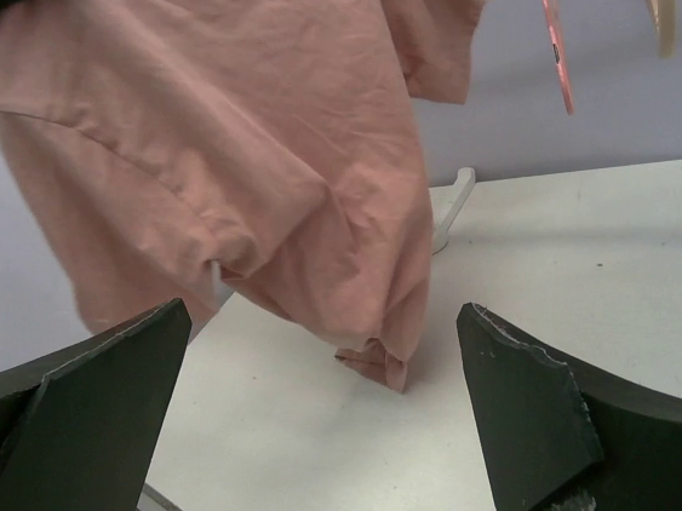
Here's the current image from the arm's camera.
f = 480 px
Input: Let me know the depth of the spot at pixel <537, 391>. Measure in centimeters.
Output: 9.1 centimeters.
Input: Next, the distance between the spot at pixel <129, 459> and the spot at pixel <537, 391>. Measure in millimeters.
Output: 92 millimeters.
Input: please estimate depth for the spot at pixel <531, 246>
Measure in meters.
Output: 0.680 meters.
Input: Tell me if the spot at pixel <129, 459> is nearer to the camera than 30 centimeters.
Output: Yes.
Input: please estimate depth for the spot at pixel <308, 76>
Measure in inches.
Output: 16.6 inches.
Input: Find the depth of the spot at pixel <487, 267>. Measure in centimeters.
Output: 69.5 centimeters.
